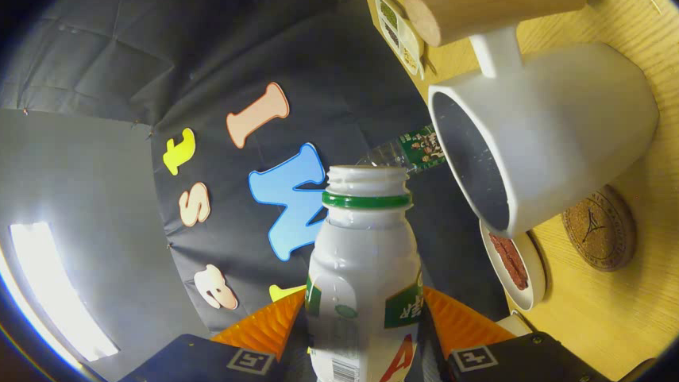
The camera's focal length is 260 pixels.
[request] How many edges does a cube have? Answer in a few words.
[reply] Twelve edges
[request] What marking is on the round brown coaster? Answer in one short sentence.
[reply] It has a dark design that looks like the Eiffel Tower.
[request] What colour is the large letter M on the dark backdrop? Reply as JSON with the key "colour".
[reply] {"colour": "blue"}
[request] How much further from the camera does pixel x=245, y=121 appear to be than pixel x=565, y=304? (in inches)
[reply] 29.6
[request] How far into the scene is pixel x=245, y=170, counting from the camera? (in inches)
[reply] 36.4
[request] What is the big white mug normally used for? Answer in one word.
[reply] Drinking
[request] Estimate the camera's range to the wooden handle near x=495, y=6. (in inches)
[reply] 1.7
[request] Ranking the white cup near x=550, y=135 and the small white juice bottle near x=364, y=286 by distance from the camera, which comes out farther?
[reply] small white juice bottle
